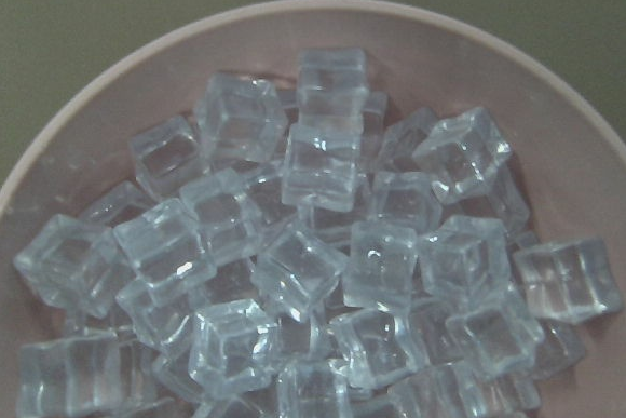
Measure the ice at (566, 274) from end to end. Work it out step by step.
Actual span ~ 2.6 cm
Endpoints: (556, 242), (581, 322)
Span in the image = sqrt((581 - 556)**2 + (322 - 242)**2) = 84 px
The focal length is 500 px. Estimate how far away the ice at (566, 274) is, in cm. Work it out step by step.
Distance from the camera = focal length * actual span / span in the image = 500 * 2.6 / 84 = 15.5 cm
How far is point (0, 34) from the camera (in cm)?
23.9
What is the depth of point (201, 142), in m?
0.171
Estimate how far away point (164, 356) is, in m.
0.170
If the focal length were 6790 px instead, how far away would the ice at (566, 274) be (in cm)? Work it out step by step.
Distance from the camera = focal length * actual span / span in the image = 6790 * 2.6 / 84 = 210.2 cm
